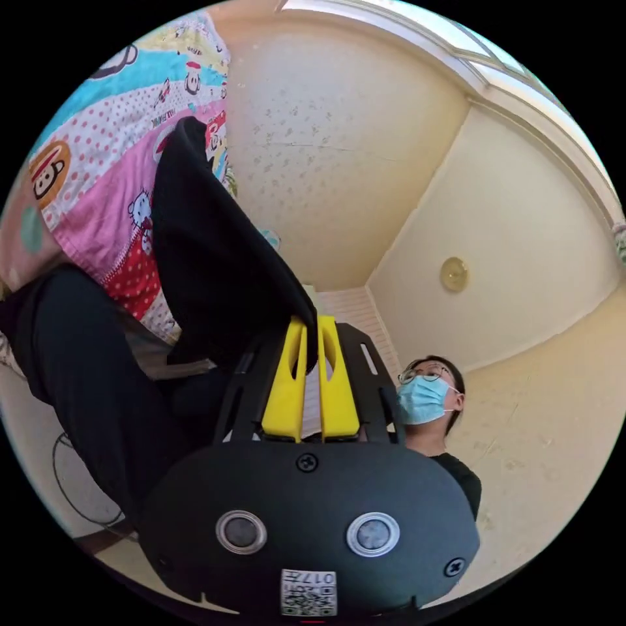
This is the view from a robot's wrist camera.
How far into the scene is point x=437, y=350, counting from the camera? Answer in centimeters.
It's roughly 233.6 cm from the lens.

